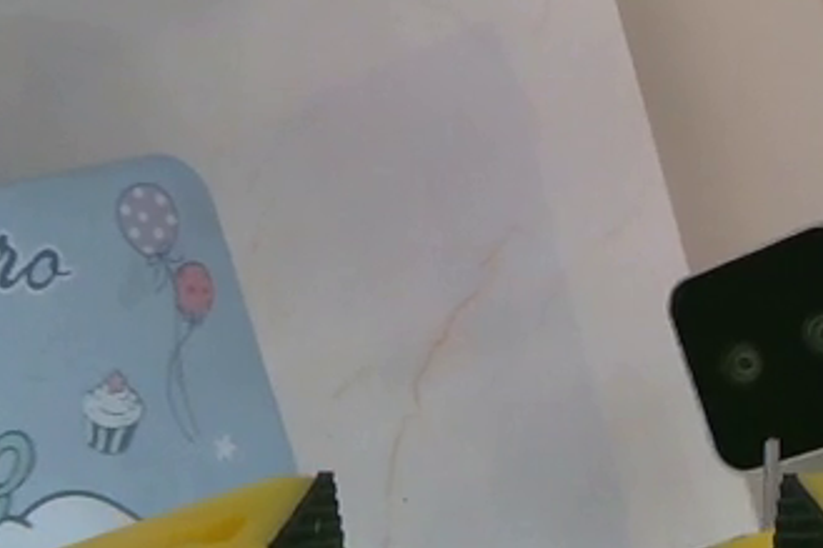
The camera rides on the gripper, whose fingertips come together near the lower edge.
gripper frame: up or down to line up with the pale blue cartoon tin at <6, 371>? Down
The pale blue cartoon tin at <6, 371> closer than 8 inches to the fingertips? Yes
